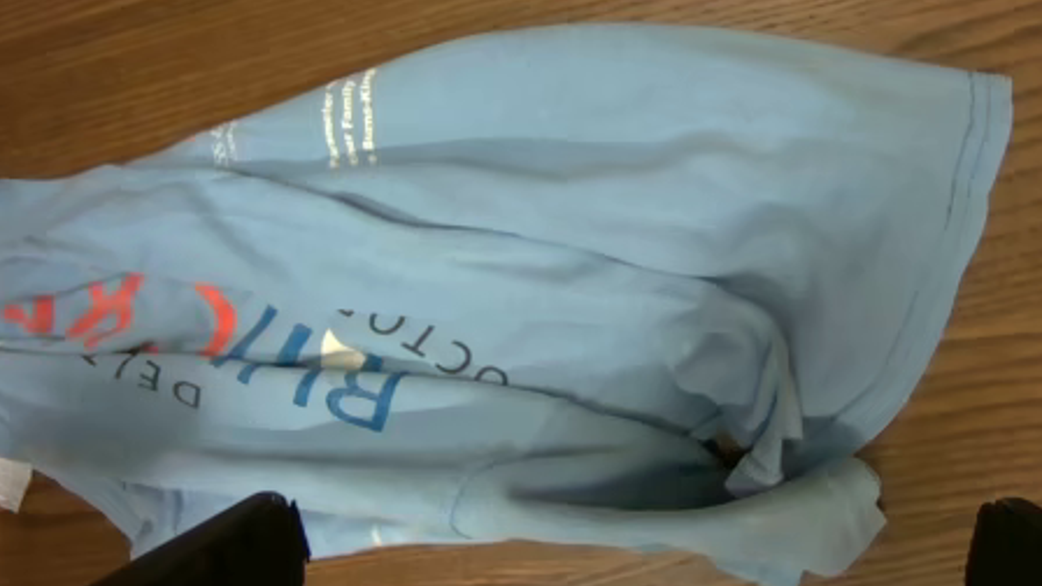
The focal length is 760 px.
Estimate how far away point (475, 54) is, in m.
0.307
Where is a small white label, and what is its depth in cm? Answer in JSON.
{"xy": [3, 475], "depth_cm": 35.9}
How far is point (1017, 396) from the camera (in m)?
0.292
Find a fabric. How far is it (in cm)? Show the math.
Location: (577, 249)
Edge pixels: (426, 539), (457, 43)
Size in the image = √((457 − 426)² + (539 − 43)²) = 497 px
True size ≈ 20.7 cm
Depth = focal length × true size / size in the image = 760 × 20.7 / 497 = 31.7 cm
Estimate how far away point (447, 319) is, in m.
0.316
